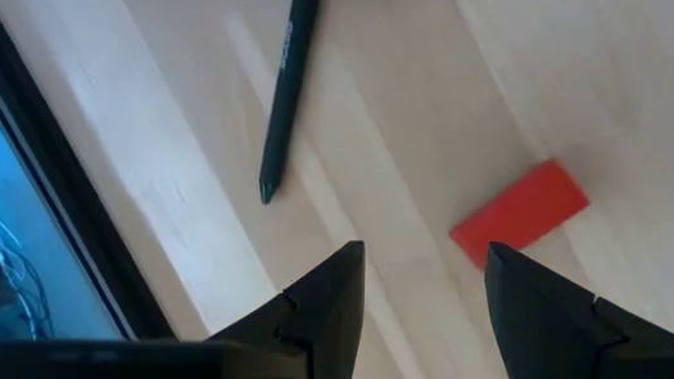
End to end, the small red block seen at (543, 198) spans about 4.6 cm.
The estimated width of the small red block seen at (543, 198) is 2.0 cm.
